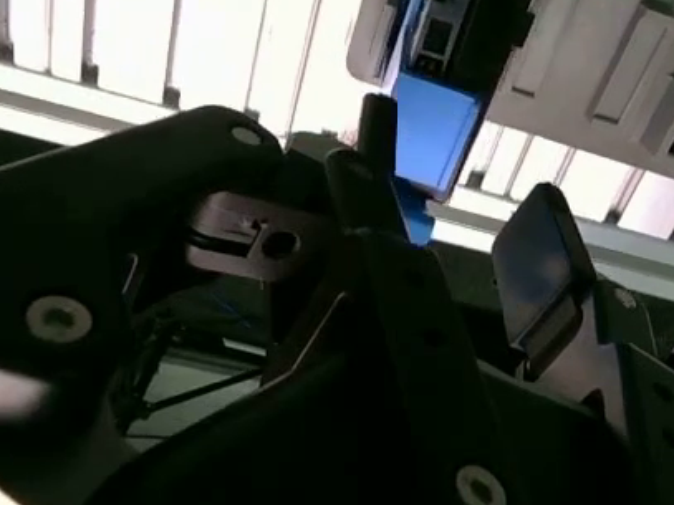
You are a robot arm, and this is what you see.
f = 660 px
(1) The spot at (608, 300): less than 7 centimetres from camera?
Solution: No
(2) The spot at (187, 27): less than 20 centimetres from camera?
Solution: No
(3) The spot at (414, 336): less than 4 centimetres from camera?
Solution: No
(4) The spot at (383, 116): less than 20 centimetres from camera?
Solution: Yes
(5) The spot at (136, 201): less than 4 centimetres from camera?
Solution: No
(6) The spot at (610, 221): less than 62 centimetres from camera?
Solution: Yes
